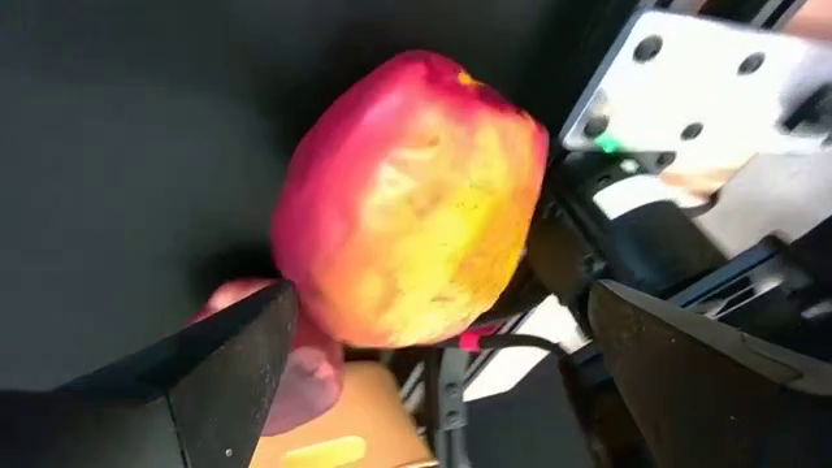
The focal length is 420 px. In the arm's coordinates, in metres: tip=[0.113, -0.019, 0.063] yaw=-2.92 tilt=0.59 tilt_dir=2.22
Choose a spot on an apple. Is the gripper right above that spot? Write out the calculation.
Apple: at (410, 195)
Spot straight below the gripper: (441, 267)
Offset right in the picture ≈ -0.007 m
Offset up in the picture ≈ 0.020 m
Picture right, in the arm's axes = (cos(yaw), sin(yaw)) = (cos(-2.92), sin(-2.92)) = (-0.976, -0.220)
Picture up, in the arm's axes = (-sin(yaw), cos(yaw)) = (0.220, -0.976)
Move = offset right · picture right + offset up · picture up = -0.007 · (-0.976, -0.220) + 0.020 · (0.220, -0.976) = (0.011, -0.018) m
New position = tip + move = (0.113, -0.019) + (0.011, -0.018) = (0.124, -0.037) m
Length of the move = √(0.011² + (-0.018)²) = 0.021 m
Lined up (within 0.02 m)? 0.021 ≥ 0.02, so no
